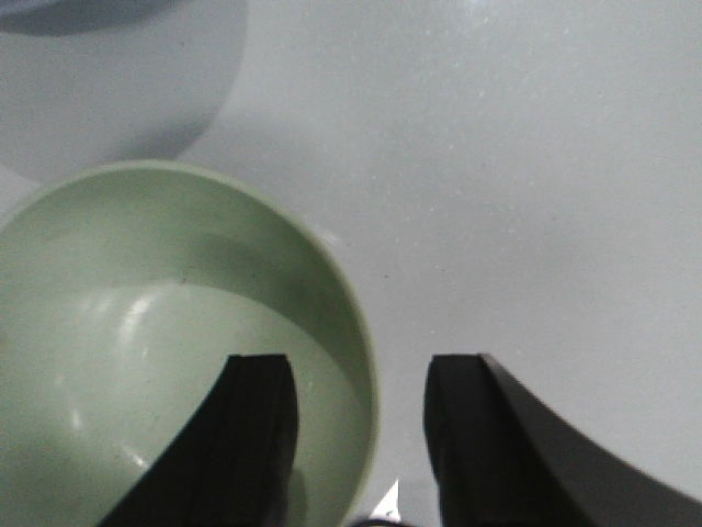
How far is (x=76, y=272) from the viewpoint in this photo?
18.6 centimetres

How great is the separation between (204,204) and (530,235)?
4.64 inches

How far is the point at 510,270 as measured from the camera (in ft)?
0.663

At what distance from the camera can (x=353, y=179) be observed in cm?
21.0

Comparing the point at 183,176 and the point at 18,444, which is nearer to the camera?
the point at 183,176

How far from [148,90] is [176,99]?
12 millimetres

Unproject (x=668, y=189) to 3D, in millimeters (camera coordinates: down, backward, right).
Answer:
(-22, -197, 116)

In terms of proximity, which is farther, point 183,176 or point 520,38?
point 520,38

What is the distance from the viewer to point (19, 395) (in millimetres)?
182

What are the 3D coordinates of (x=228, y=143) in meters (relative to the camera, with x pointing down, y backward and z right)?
(-0.043, -0.216, -0.047)

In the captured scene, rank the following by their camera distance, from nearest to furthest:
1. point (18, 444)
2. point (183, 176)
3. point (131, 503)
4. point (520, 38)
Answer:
point (131, 503), point (183, 176), point (18, 444), point (520, 38)

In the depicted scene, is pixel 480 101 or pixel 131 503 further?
pixel 480 101

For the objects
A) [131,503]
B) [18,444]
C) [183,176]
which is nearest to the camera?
[131,503]

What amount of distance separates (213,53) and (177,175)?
0.276 feet

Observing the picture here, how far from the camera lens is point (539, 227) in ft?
0.662

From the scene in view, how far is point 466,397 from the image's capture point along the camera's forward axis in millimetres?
97

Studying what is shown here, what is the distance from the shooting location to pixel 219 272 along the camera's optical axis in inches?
8.09

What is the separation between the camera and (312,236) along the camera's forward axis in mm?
158

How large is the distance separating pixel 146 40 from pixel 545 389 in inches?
8.14

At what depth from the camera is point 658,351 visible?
0.195 metres

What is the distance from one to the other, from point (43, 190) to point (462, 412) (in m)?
0.134

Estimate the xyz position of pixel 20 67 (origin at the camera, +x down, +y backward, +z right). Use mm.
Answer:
(-76, -227, -136)

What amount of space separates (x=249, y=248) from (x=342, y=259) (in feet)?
0.128
